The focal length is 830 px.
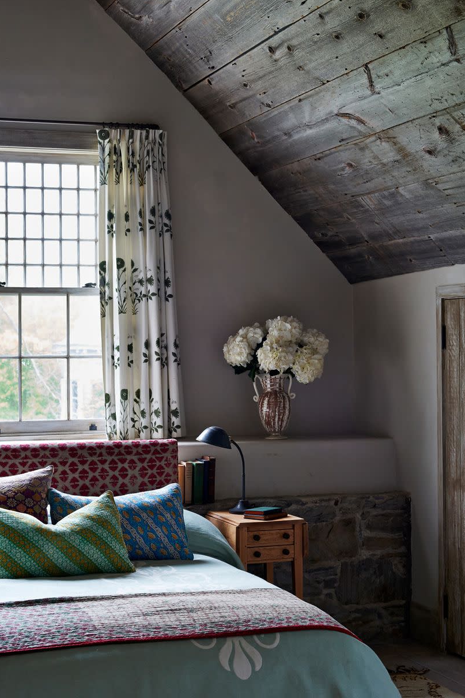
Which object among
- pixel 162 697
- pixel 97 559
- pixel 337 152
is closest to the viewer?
pixel 162 697

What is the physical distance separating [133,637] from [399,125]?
8.16 ft

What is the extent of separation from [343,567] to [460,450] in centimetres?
95

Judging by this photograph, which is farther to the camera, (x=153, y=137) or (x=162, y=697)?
(x=153, y=137)

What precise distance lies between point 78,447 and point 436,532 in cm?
200

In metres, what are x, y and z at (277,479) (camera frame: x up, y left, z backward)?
(-0.74, -0.25, -4.74)

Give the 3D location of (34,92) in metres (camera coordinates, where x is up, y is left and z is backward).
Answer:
(1.47, 1.14, -4.74)

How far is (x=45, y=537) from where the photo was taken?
3365 millimetres

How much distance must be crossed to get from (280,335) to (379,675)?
7.65 ft

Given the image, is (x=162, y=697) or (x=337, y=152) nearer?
(x=162, y=697)

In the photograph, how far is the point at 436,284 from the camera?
15.0 feet

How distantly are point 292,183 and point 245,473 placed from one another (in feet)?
5.60

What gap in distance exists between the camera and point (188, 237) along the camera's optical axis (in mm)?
5066

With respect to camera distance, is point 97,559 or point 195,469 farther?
point 195,469

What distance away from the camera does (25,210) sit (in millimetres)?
4809

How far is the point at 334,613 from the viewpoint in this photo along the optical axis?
471 centimetres

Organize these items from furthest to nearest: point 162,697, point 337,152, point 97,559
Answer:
point 337,152 > point 97,559 > point 162,697

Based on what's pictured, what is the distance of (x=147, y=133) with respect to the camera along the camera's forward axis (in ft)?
15.9

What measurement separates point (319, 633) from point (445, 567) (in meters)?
2.10

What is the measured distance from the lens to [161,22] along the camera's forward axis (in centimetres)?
452

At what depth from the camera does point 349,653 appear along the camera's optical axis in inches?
104

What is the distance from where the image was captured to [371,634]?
4743 mm

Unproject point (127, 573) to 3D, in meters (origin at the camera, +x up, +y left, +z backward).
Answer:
(-0.92, 0.43, -3.42)
